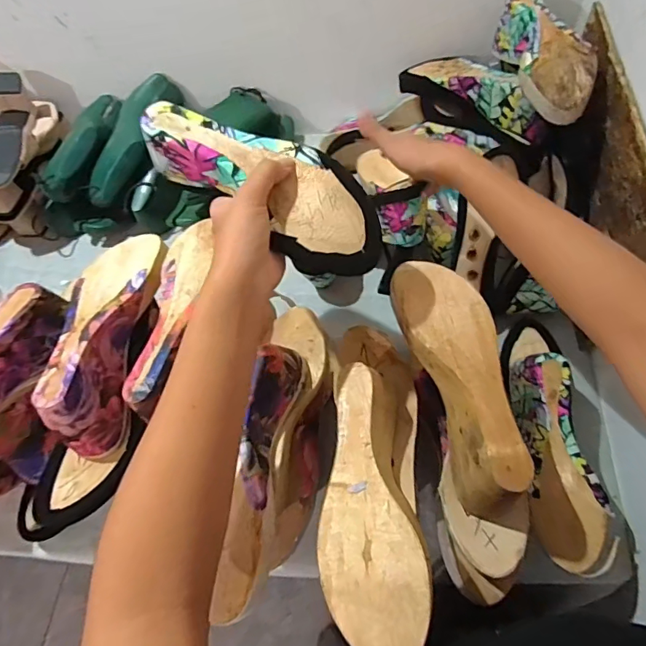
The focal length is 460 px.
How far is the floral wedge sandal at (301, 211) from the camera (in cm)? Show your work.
Edge pixels: (151, 104), (377, 264)
Real size ≈ 23.1 cm
Apparent size = sqrt((377 - 151)^2 + (264 - 104)^2) = 277 px
Depth = focal length * real size / apparent size = 460 * 23.1 / 277 = 38.4 cm
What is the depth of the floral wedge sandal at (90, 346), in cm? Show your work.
Edge pixels: (132, 237), (84, 458)
Real size ≈ 23.5 cm
Apparent size = sqrt((132 - 84)^2 + (458 - 237)^2) = 226 px
Depth = focal length * real size / apparent size = 460 * 23.5 / 226 = 47.8 cm
